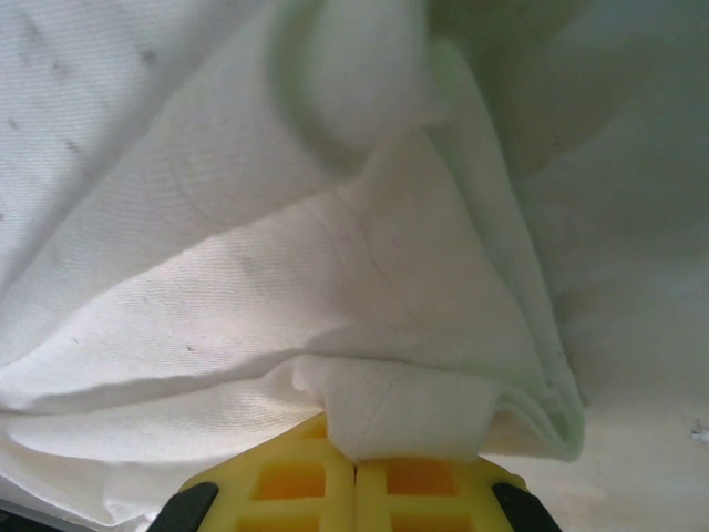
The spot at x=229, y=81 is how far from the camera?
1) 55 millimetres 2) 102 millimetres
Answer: 1) 55 millimetres
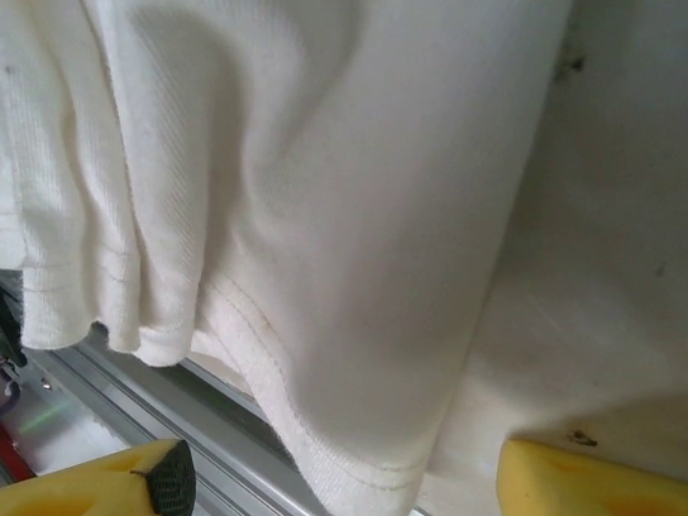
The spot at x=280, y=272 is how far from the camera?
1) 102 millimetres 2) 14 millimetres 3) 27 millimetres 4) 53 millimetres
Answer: 1) 102 millimetres
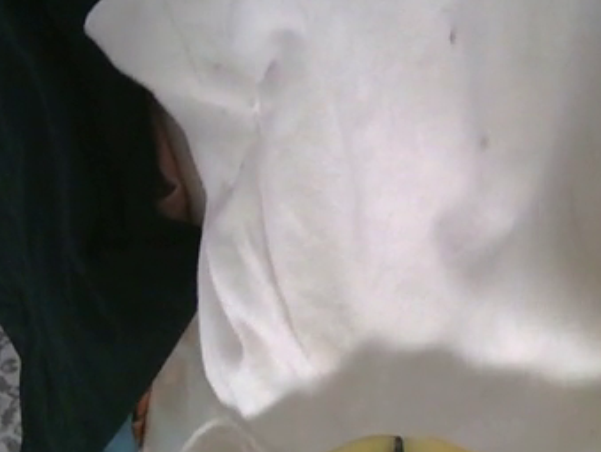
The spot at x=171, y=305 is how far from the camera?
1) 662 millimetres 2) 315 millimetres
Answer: 2) 315 millimetres
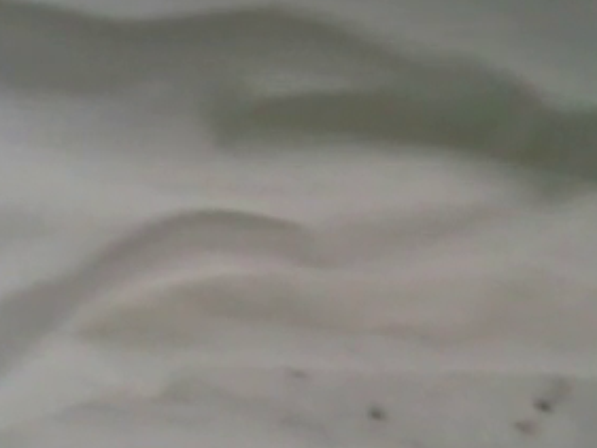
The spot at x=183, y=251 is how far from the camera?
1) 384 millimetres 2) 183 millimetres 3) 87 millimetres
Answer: 2) 183 millimetres
